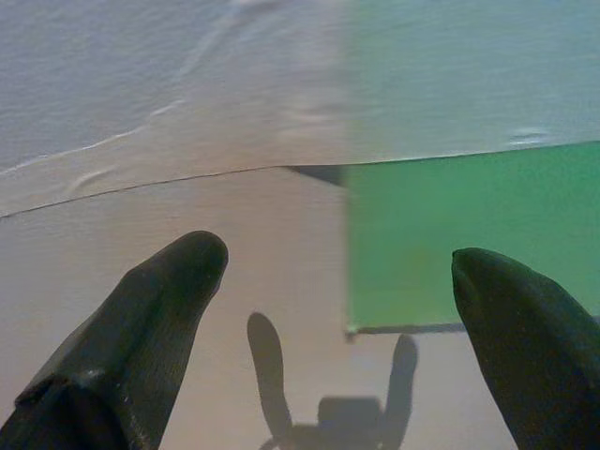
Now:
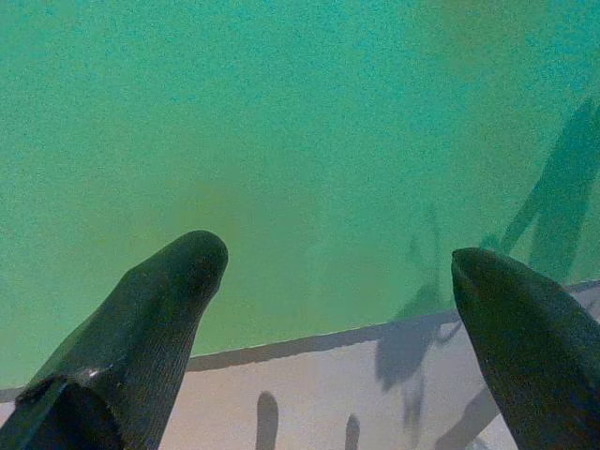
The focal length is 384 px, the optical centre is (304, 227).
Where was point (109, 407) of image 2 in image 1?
on the gripper
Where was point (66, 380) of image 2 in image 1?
on the gripper
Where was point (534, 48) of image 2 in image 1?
out of view
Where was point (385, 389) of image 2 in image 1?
out of view
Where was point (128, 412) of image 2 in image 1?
on the gripper
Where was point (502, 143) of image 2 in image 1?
out of view
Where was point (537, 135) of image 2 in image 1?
out of view
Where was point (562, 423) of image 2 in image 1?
on the gripper
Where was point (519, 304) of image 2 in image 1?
on the gripper
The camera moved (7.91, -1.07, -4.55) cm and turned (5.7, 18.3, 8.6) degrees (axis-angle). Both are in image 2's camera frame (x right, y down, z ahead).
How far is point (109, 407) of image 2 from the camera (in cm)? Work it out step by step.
Same point in image 1: it moves with the camera, so can't triangulate
Depth by eye: about 5.9 cm
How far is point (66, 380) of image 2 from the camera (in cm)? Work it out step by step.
Same point in image 1: it moves with the camera, so can't triangulate
Depth by eye: about 5.5 cm
